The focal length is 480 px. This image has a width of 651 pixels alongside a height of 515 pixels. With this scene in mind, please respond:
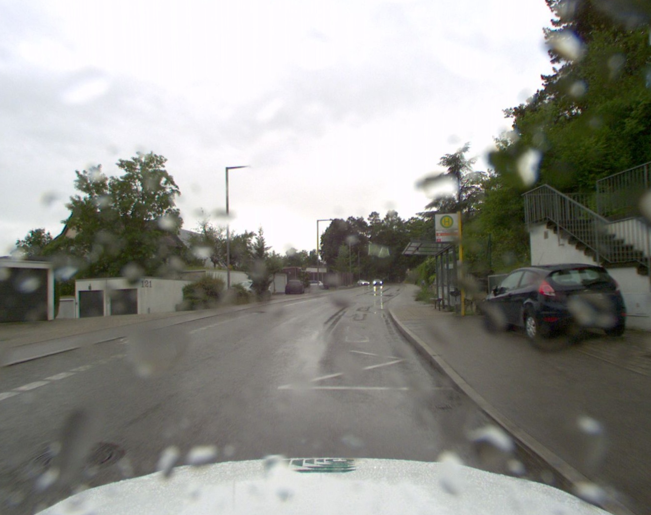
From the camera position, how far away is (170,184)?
38599mm

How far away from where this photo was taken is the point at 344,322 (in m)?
16.4

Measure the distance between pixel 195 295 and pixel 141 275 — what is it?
12632mm

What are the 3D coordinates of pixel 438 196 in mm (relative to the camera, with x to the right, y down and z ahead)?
(13129, -7055, 57442)

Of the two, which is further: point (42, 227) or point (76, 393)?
point (42, 227)

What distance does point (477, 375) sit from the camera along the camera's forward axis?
6.85 meters

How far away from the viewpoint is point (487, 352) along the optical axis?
8.45m

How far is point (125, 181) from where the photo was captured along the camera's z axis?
3532cm

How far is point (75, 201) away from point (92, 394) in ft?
123

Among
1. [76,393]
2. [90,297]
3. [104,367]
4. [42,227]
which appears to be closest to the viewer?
[76,393]

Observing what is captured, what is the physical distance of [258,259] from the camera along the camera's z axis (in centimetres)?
3480

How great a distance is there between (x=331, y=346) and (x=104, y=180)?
110ft

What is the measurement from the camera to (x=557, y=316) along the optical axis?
889cm

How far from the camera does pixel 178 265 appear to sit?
4275 cm

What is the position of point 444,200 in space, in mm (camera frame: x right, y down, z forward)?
(13519, -6465, 56182)

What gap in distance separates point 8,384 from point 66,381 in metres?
0.75

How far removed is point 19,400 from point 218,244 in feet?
133

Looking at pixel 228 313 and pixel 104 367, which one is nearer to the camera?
pixel 104 367

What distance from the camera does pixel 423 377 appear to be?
7388 mm

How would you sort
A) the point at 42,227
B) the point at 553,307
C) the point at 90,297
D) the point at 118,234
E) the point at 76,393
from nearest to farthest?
the point at 76,393, the point at 553,307, the point at 90,297, the point at 118,234, the point at 42,227

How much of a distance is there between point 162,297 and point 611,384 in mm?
29032

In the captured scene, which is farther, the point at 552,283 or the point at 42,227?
the point at 42,227

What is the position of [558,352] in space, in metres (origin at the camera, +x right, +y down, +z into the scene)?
(3.94, 1.61, 8.27)
